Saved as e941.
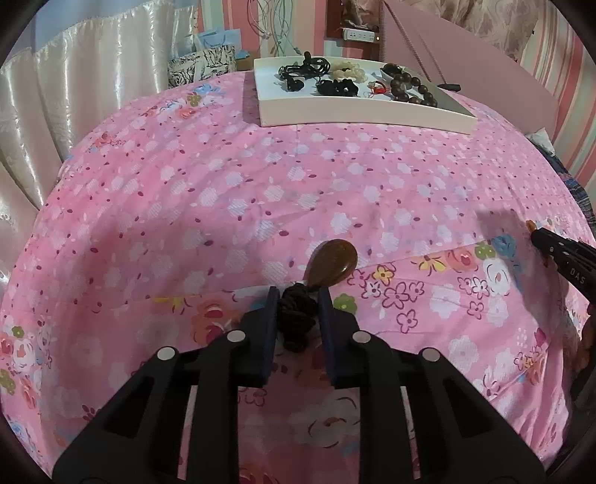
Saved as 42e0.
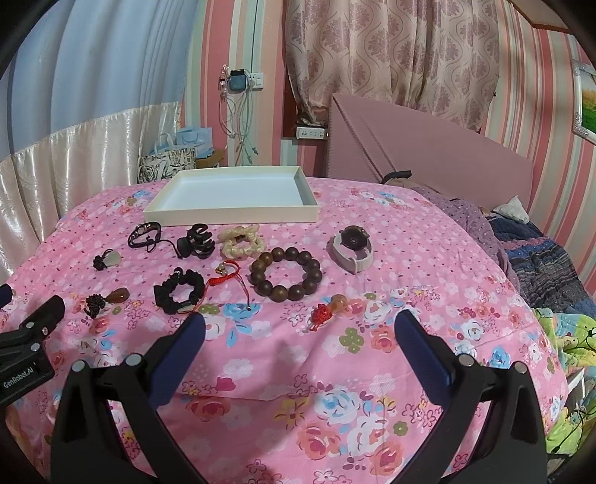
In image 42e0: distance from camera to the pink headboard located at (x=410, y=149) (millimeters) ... 1061
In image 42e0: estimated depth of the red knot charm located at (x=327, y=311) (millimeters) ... 245
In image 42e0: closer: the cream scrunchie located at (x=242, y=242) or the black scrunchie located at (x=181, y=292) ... black scrunchie
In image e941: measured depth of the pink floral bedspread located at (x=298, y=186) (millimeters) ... 177
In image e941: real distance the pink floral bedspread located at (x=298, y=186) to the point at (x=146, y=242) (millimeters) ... 124
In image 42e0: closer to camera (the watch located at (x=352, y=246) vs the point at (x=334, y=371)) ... point at (x=334, y=371)
